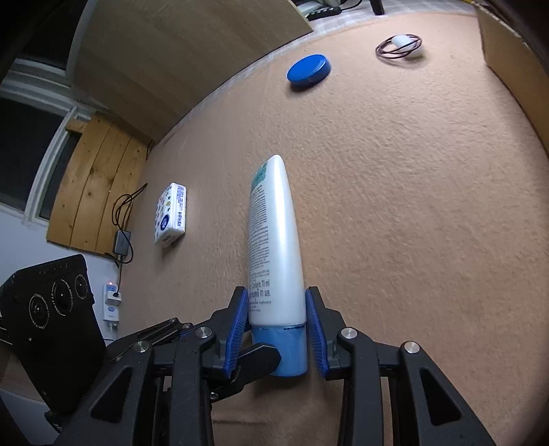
direct distance the surface at x=187, y=84–the surface at x=218, y=232 - 37.9 centimeters
sensor-to-surface at x=212, y=298 distance - 19.2 centimeters
range to the surface at x=293, y=76 - 17.6 centimeters
camera range gap the surface at x=297, y=70 over the surface at x=393, y=235 - 7.0 centimeters
distance the surface at x=293, y=76 to the surface at x=145, y=105 - 45.9 centimeters
z offset the surface at x=187, y=84 from the surface at x=218, y=232 - 13.3 centimeters
d(the surface at x=212, y=298, the surface at x=297, y=70) - 25.5 centimeters
